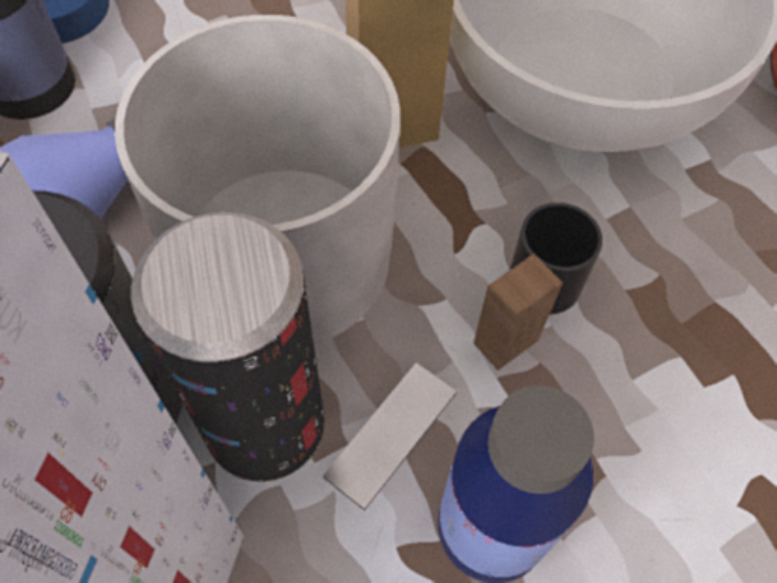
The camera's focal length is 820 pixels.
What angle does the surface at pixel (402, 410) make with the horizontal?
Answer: Approximately 0°
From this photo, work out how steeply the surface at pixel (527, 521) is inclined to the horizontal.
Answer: Approximately 66°
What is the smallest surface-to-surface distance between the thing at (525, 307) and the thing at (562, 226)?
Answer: Approximately 0.3 inches
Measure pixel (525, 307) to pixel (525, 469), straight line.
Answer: Approximately 4.2 inches
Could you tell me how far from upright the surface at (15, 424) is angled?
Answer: Approximately 0°
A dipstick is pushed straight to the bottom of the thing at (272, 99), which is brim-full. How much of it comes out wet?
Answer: Approximately 4.0 inches
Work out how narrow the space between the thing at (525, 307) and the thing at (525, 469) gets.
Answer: Approximately 1.9 inches
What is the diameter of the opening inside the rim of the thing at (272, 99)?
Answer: Approximately 4.1 inches
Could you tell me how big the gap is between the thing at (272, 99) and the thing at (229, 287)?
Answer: Approximately 0.3 inches
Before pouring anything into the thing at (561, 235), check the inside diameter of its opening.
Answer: Approximately 1.3 inches
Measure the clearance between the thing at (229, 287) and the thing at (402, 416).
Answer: Approximately 0.4 inches
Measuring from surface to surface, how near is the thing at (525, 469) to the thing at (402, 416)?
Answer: Approximately 0.9 inches
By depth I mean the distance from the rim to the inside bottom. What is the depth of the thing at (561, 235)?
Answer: Approximately 1.5 inches
